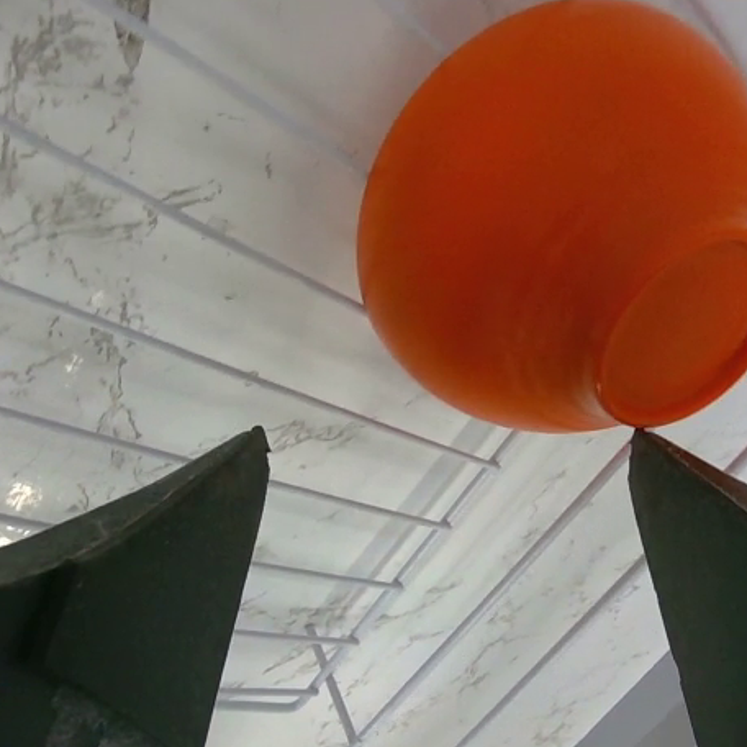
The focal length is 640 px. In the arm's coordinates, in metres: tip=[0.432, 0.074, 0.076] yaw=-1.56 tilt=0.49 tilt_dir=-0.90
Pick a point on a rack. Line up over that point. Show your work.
Rack: at (331, 651)
Where the gripper would land: (368, 325)
Error right in the picture ≈ -0.027 m
Error up in the picture ≈ -0.162 m
Picture right, in the arm's axes = (cos(yaw), sin(yaw)) = (cos(-1.56), sin(-1.56)) = (0.011, -1.000)
Picture up, in the arm's axes = (-sin(yaw), cos(yaw)) = (1.000, 0.011)
Move = error right · picture right + error up · picture up = -0.027 · (0.011, -1.000) + (-0.162) · (1.000, 0.011) = (-0.162, 0.025) m
Goal = tip + move = (0.432, 0.074) + (-0.162, 0.025) = (0.270, 0.099) m
Distance to move = √((-0.162)² + 0.025²) = 0.164 m
Lined up before the move (within 0.02 m)? 0.164 ≥ 0.02, so no
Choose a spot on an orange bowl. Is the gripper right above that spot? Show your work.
Orange bowl: at (572, 266)
Where the gripper would land: (368, 325)
Error right in the picture ≈ 0.021 m
Error up in the picture ≈ 0.048 m
Picture right, in the arm's axes = (cos(yaw), sin(yaw)) = (cos(-1.56), sin(-1.56)) = (0.011, -1.000)
Picture up, in the arm's axes = (-sin(yaw), cos(yaw)) = (1.000, 0.011)
Move = error right · picture right + error up · picture up = 0.021 · (0.011, -1.000) + 0.048 · (1.000, 0.011) = (0.048, -0.020) m
Goal = tip + move = (0.432, 0.074) + (0.048, -0.020) = (0.480, 0.054) m
Distance to move = √(0.048² + (-0.020)²) = 0.052 m
Lined up (within 0.02 m)? 0.052 ≥ 0.02, so no
